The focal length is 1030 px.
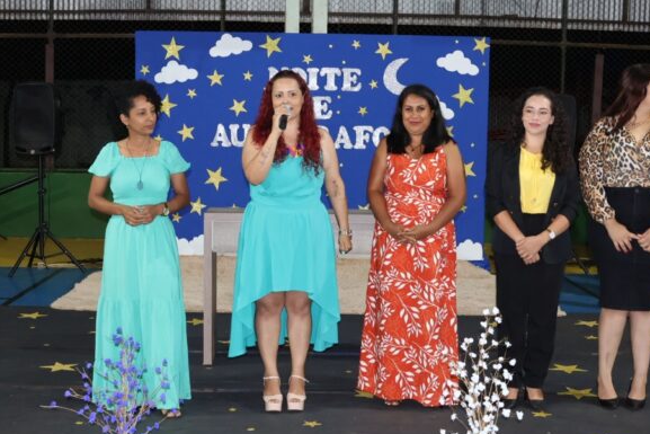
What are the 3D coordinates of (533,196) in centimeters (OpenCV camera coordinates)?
(94, -9, 465)

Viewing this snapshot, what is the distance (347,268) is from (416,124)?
448cm

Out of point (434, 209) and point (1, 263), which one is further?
point (1, 263)

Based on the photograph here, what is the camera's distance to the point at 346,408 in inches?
186

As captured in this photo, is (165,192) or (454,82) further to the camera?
(454,82)

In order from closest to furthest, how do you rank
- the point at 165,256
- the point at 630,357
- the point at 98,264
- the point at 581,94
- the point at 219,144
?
the point at 165,256 < the point at 630,357 < the point at 219,144 < the point at 98,264 < the point at 581,94

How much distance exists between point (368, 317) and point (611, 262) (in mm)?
1135

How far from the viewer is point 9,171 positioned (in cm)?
1174

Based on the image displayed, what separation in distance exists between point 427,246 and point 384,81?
3.14 m

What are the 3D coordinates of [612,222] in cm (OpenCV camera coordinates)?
(128, 3, 462)

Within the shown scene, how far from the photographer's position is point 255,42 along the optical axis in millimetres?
7323

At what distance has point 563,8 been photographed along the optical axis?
1094cm

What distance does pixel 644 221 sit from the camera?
15.2ft

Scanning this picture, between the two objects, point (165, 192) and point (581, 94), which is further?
point (581, 94)

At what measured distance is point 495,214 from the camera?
472 cm

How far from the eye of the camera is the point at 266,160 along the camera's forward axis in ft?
14.4

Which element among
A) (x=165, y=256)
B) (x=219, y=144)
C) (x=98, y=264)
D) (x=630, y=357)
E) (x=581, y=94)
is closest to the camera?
(x=165, y=256)

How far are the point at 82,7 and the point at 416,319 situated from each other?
7748mm

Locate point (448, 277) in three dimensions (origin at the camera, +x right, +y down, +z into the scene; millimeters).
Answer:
(563, 277, 4687)

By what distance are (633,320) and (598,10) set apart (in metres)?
7.14

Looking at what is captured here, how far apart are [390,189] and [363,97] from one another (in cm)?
299

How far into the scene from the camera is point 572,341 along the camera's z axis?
6439 millimetres

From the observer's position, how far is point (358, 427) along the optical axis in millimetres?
4411
